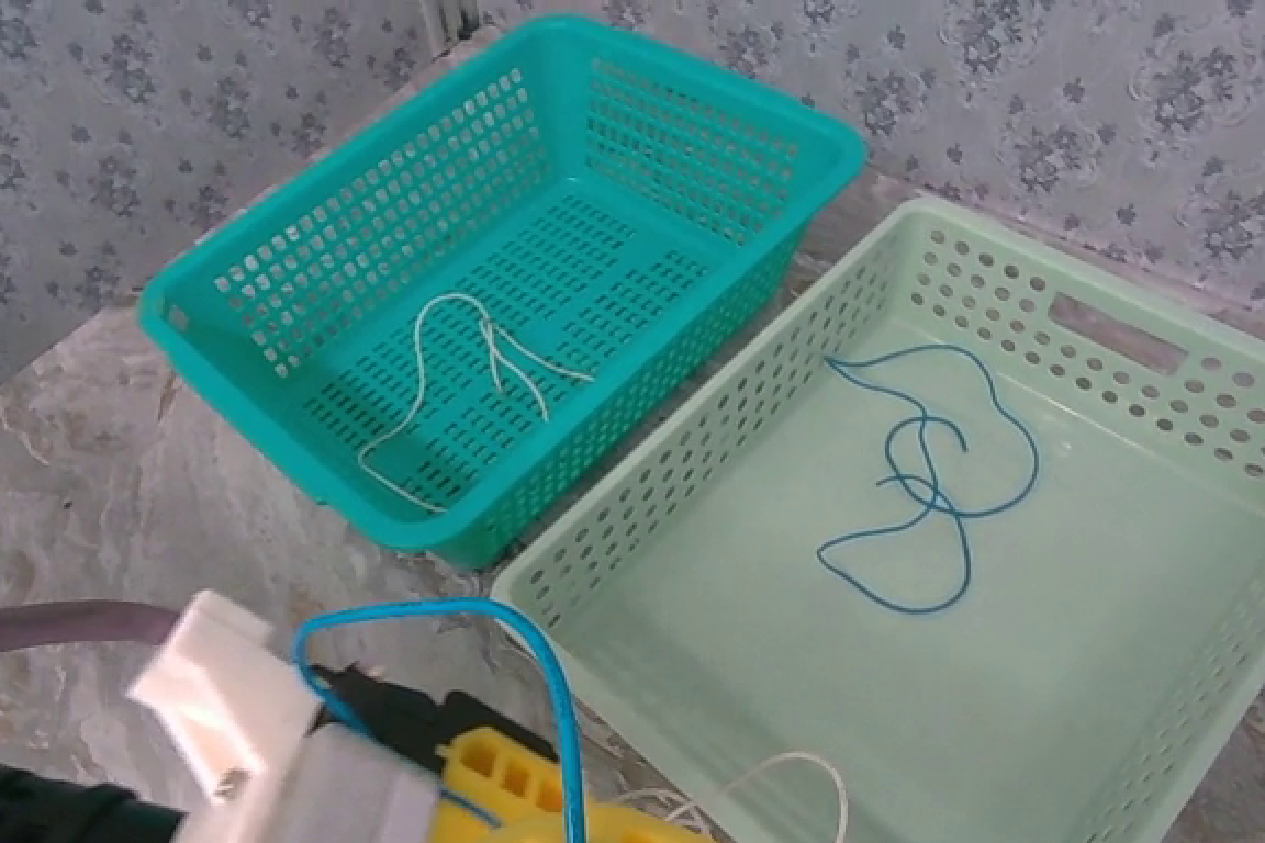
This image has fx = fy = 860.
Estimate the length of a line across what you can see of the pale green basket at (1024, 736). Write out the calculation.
True size ~ 25.3 cm
Opposite edges: (725, 367), (1210, 759)
Size in pixels = sqrt((1210 - 725)**2 + (759 - 367)**2) = 624 px
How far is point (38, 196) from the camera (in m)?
0.625
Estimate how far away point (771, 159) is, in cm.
50.9
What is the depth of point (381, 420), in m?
0.540
